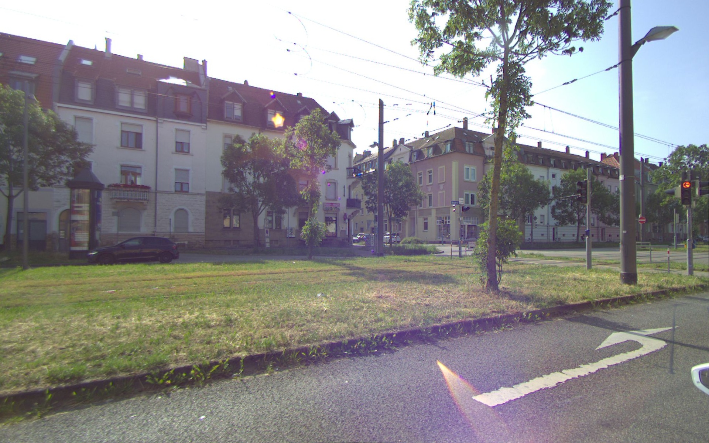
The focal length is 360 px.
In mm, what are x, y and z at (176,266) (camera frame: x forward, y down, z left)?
(12874, 1437, 6396)

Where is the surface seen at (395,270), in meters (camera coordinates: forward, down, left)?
(11.72, 1.44, -1.24)

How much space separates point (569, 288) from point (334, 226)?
131 ft

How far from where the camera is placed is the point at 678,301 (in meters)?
7.55

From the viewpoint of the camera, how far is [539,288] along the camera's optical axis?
7.90 meters

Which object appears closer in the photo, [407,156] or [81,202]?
[81,202]

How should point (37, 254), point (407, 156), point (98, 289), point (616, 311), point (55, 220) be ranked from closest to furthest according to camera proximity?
point (616, 311)
point (98, 289)
point (37, 254)
point (55, 220)
point (407, 156)

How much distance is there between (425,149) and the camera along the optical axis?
2196 inches

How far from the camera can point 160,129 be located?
32.5m

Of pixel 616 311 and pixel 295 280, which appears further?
pixel 295 280

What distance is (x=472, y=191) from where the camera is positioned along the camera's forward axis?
52.3 metres

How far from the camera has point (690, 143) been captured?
38.9 metres

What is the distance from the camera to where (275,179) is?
99.5 feet

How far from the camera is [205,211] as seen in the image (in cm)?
3426

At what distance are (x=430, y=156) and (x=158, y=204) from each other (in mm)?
36908

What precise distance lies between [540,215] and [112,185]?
58989 mm

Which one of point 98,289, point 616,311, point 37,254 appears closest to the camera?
point 616,311

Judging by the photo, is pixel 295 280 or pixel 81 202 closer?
pixel 295 280

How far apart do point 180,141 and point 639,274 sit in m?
34.6

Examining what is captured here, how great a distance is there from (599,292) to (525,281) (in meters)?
1.65

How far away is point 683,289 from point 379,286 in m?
7.66

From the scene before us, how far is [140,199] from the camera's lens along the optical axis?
3185 centimetres

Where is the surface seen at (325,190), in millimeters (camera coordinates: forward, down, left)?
(40915, -3683, 3544)
